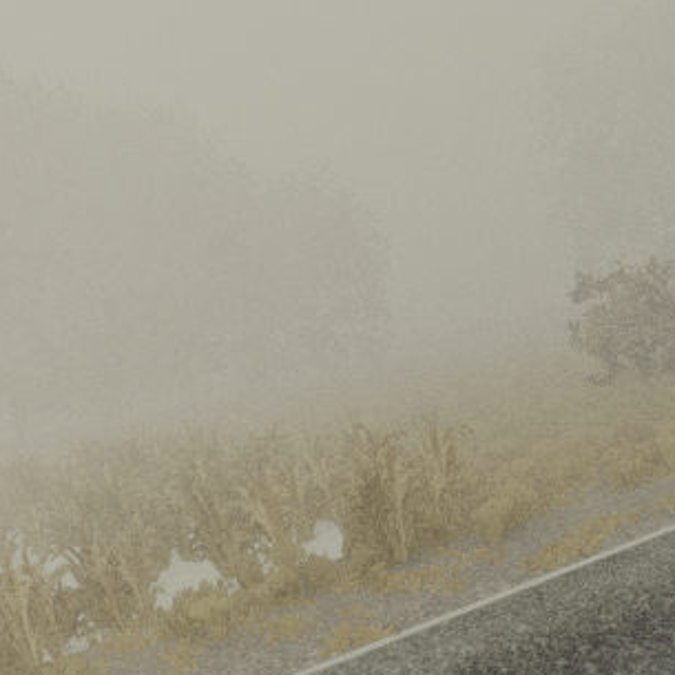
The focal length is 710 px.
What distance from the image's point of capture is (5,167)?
32654 mm

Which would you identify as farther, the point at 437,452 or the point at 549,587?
the point at 437,452

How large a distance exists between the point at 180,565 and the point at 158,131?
29.1m

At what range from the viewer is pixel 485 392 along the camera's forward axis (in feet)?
79.4

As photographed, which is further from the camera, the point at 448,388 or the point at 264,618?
the point at 448,388

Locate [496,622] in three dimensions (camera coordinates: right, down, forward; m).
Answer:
(1.67, 3.01, 7.08)

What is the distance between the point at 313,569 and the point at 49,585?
12.8ft

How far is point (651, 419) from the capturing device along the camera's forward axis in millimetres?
15991

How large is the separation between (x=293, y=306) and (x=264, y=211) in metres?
7.34

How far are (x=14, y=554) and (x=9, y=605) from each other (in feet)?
30.4

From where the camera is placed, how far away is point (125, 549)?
33.9ft

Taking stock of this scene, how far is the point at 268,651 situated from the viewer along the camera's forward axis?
25.3ft

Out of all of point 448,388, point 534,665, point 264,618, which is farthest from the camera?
point 448,388

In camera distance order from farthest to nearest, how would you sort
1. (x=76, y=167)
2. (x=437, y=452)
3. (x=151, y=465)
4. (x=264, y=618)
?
1. (x=76, y=167)
2. (x=151, y=465)
3. (x=437, y=452)
4. (x=264, y=618)

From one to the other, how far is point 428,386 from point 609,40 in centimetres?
2628

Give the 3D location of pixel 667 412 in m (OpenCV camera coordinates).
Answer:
(7.10, 1.72, 15.45)

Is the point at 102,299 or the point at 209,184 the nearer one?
the point at 102,299

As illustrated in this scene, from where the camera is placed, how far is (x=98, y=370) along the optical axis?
34495 mm
